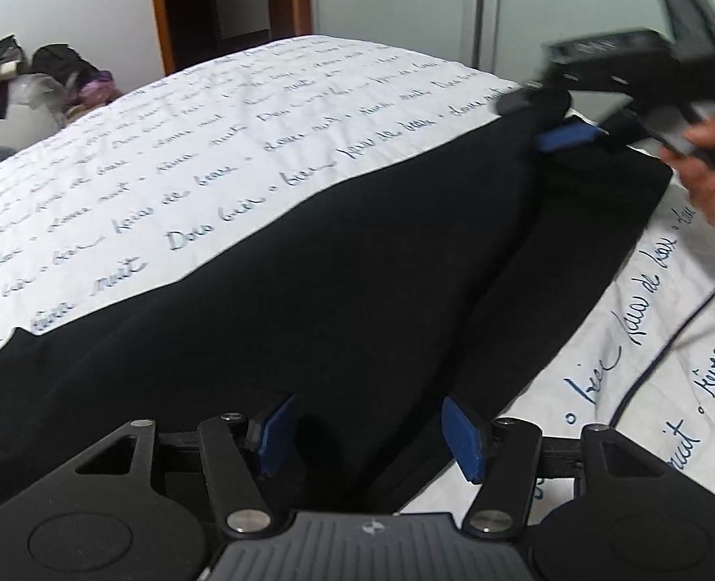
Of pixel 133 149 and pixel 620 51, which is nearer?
pixel 620 51

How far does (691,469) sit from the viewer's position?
136 mm

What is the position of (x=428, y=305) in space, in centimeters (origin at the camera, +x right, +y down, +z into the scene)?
(3.6, 0.8, 20.5)

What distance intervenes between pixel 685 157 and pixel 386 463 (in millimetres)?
266

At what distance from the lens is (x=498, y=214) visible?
0.253 meters

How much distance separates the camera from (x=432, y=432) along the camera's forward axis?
170 millimetres

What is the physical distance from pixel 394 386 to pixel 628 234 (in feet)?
0.715

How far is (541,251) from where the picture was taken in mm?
246

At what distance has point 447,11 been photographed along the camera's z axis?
33.29 inches

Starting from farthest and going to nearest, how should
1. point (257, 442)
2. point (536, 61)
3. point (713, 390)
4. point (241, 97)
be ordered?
point (536, 61), point (241, 97), point (713, 390), point (257, 442)

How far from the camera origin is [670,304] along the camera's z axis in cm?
21.0

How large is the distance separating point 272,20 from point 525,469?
294.1cm

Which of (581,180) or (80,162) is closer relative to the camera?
(581,180)

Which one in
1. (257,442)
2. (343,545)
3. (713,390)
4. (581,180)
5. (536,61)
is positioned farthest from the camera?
(536,61)

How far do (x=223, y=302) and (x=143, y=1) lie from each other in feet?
8.040

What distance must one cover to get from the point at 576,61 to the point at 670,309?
164 millimetres

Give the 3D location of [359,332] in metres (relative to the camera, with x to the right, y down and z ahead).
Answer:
(0.001, 0.020, 0.196)

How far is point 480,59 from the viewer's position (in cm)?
84.1

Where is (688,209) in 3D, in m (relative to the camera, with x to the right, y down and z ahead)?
(0.293, -0.075, 0.275)

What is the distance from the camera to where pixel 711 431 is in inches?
5.74

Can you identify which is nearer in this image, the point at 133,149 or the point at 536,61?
the point at 133,149

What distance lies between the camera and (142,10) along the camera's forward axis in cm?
167.2

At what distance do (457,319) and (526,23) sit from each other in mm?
836
